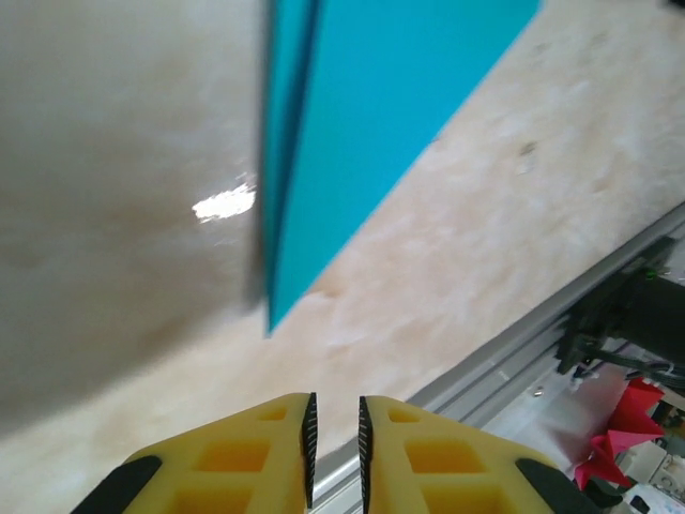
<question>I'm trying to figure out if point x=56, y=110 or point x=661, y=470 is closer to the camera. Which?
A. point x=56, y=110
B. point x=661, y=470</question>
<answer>A.</answer>
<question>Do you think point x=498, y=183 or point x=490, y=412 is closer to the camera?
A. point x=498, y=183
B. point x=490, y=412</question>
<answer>A.</answer>
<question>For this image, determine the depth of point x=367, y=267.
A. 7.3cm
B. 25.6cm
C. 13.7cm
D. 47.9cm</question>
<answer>C.</answer>
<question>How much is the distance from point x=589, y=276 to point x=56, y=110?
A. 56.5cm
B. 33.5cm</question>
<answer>B.</answer>
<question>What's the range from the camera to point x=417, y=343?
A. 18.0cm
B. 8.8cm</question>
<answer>A.</answer>
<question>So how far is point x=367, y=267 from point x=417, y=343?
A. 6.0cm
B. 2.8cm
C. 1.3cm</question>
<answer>A.</answer>
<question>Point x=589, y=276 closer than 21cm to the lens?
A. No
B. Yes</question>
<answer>A.</answer>
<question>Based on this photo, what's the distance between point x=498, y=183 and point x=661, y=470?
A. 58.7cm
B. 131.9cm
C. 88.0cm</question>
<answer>B.</answer>
